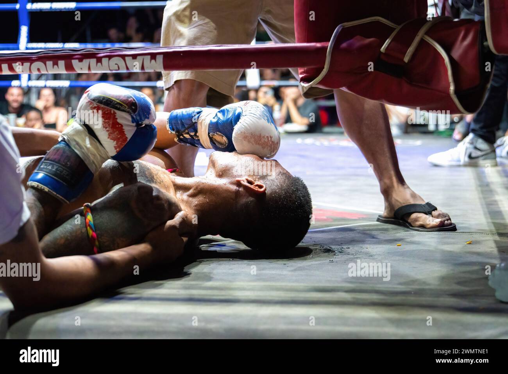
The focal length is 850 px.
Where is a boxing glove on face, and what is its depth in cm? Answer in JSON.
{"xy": [97, 139], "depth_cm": 170.0}
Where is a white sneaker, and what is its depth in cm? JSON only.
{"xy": [467, 154], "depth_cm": 342.9}
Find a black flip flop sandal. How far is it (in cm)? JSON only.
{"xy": [410, 211], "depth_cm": 213.0}
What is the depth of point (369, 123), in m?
2.25
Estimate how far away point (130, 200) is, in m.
1.68
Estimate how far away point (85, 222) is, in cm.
165.9
